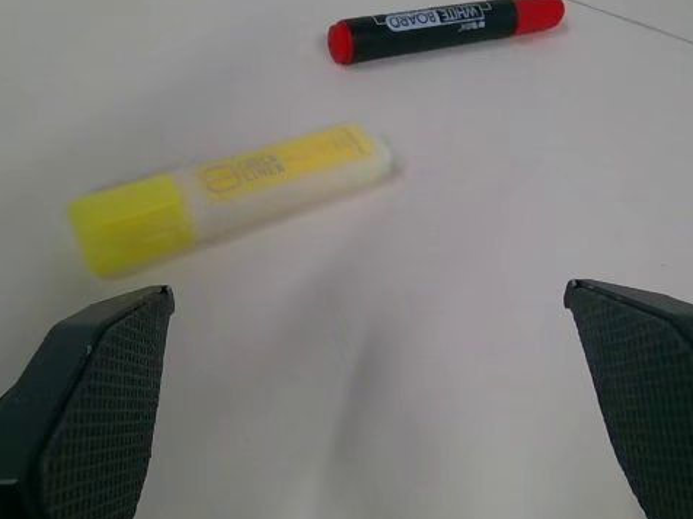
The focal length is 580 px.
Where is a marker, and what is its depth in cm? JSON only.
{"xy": [446, 26], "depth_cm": 25.8}
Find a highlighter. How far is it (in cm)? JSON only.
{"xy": [227, 194], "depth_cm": 18.2}
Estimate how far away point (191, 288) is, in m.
0.169
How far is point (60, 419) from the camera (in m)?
0.061
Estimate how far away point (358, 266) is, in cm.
18.0
